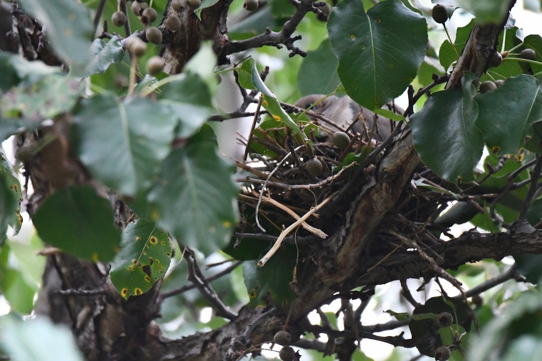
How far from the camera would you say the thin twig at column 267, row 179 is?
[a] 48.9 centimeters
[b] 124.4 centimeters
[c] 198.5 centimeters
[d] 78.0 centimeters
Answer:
d
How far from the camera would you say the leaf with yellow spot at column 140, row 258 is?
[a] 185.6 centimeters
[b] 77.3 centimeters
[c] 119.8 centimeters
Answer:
b
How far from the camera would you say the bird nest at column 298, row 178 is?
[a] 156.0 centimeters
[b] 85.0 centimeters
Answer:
b
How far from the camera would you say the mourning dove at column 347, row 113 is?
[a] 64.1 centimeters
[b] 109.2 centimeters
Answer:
b
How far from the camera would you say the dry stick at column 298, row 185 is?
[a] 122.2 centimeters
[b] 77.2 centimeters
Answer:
b
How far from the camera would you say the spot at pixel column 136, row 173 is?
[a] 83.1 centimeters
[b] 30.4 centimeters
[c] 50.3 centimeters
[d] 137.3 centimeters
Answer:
c
